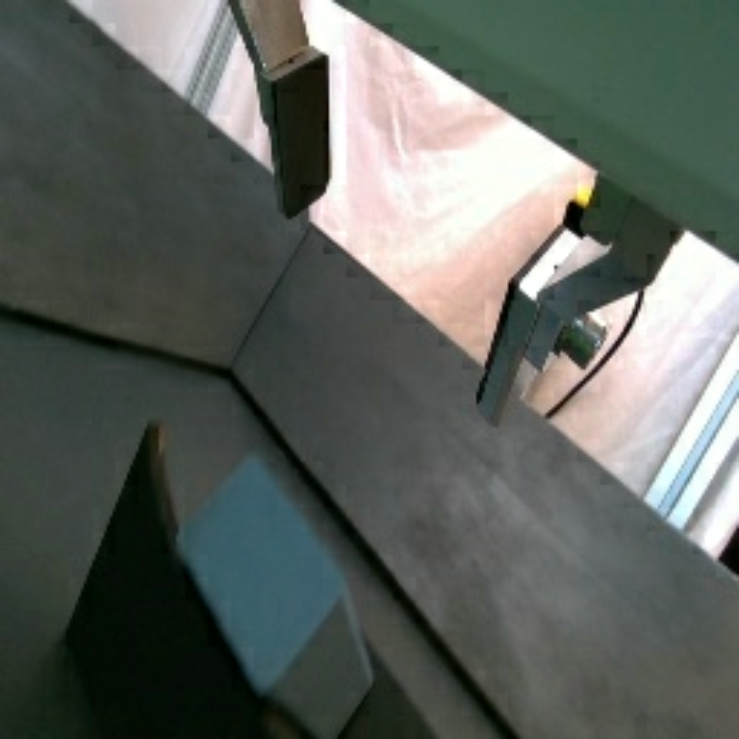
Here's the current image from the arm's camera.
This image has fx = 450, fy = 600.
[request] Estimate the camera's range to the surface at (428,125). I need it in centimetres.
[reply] 66.7 centimetres
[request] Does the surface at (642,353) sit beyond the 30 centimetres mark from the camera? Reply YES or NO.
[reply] YES
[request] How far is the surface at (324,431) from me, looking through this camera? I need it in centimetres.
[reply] 42.3 centimetres
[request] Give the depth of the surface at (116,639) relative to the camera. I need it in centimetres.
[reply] 16.1 centimetres
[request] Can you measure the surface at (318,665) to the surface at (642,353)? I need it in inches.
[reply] 19.0 inches
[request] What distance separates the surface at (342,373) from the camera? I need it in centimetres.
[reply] 46.2 centimetres
